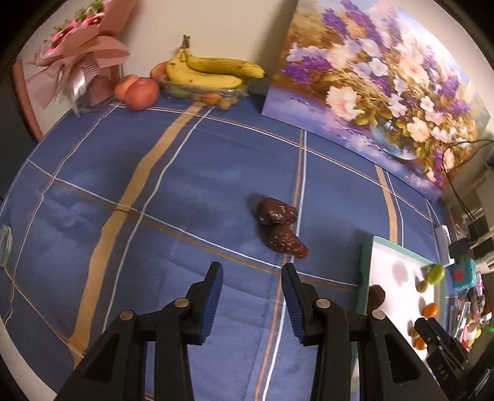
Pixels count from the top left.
> The spot occupied by the brown wrinkled fruit near column 282, row 240 is where the flower painting near column 362, row 77 needs to end up; what move in the camera's left/right, up/down and forward/back directions gets it there?
A: right 7.1 inches, then down 11.6 inches, then back 1.2 inches
B: right 7.1 inches, then up 11.6 inches, then back 1.2 inches
C: left 7.1 inches, then up 11.6 inches, then back 1.2 inches
D: left 7.1 inches, then down 11.6 inches, then back 1.2 inches
D
> Does the brown wrinkled fruit near column 282, row 240 measure over 2 inches across?
A: Yes
B: No
B
